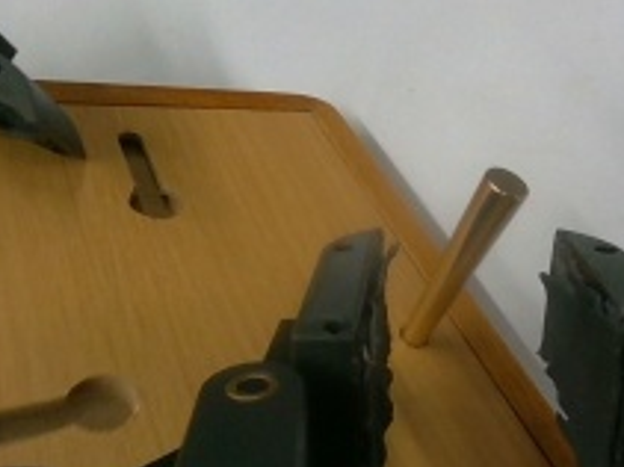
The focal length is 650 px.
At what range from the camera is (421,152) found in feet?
0.600

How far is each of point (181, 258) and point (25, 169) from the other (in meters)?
0.038

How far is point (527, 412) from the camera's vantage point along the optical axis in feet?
0.398

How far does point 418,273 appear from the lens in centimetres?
14.8

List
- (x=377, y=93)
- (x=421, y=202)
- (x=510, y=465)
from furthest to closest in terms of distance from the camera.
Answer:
(x=377, y=93) → (x=421, y=202) → (x=510, y=465)

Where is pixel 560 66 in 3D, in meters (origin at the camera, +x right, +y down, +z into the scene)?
(0.072, -0.049, 0.180)

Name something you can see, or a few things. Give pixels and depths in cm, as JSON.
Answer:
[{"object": "brass pin", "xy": [459, 258], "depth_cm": 11.1}]

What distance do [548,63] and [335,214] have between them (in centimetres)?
8.2

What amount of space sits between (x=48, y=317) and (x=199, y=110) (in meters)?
0.074

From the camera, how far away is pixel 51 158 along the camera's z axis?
14.5 centimetres

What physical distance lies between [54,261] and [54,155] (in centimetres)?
3.2

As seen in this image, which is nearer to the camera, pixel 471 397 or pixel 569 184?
pixel 471 397

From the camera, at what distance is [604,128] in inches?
6.44

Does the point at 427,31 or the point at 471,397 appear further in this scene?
the point at 427,31

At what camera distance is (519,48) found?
188 mm

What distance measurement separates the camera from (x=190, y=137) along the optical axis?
163 millimetres

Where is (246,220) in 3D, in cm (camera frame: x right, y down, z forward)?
(-1.4, -0.3, 14.7)

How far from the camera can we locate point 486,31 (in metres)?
0.197
